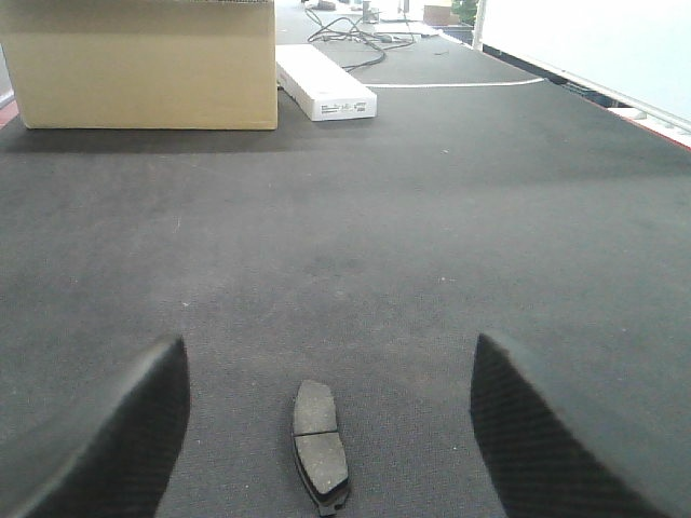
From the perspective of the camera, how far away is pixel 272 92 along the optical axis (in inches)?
38.41

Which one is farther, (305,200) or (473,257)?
(305,200)

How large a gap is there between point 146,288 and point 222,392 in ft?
0.571

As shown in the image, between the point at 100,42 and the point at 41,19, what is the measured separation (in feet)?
0.310

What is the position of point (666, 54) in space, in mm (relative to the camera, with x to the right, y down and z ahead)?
(674, -364, 1083)

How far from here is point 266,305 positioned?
0.534 metres

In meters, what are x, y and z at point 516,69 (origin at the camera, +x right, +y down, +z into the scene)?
(0.529, -0.476, 1.543)

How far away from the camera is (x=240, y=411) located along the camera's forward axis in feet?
1.371

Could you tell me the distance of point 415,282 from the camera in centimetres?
58.0

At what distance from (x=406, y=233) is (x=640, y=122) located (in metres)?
0.753

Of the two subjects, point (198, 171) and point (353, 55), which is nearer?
point (198, 171)

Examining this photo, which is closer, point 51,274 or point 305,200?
point 51,274

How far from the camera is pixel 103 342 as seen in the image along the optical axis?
1.579ft

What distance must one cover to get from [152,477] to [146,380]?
19 millimetres

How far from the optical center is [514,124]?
3.584ft

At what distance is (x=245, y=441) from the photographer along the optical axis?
39.4 centimetres

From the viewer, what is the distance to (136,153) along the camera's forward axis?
88.4cm

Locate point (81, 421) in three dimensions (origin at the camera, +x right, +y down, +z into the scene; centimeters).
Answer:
(-4.0, 3.0, 8.5)

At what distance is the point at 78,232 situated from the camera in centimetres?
65.1

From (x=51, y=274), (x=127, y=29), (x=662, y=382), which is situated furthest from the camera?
(x=127, y=29)

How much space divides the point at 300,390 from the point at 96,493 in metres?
0.355

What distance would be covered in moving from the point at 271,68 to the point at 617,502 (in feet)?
3.094

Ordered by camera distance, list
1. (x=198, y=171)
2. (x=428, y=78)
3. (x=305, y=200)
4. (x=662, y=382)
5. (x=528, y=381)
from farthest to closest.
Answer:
1. (x=428, y=78)
2. (x=198, y=171)
3. (x=305, y=200)
4. (x=662, y=382)
5. (x=528, y=381)
